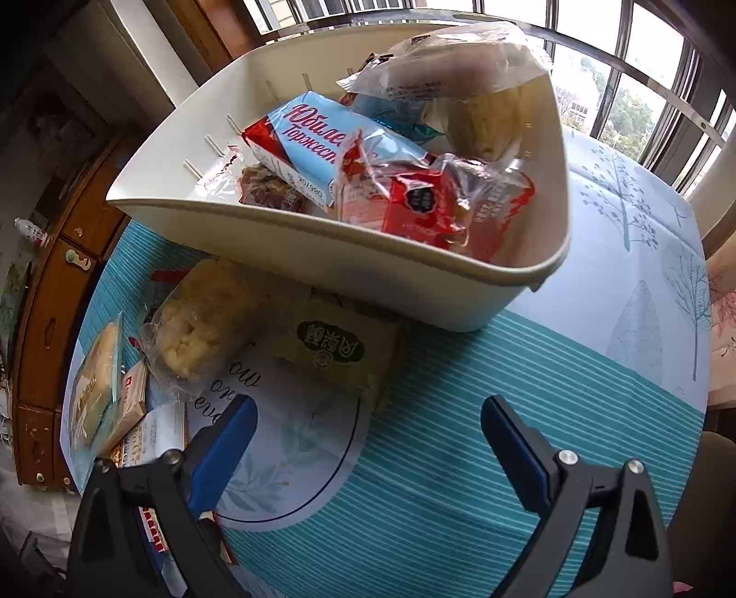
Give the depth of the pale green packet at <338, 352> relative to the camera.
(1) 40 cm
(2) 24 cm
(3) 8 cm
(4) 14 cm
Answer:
4
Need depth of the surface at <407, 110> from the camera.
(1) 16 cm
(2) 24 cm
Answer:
1
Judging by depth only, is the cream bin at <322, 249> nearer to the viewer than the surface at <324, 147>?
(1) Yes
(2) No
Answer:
1
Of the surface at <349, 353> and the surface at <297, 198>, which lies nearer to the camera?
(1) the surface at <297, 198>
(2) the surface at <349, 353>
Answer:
2
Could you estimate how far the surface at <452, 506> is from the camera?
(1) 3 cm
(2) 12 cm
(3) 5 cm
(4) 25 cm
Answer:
2
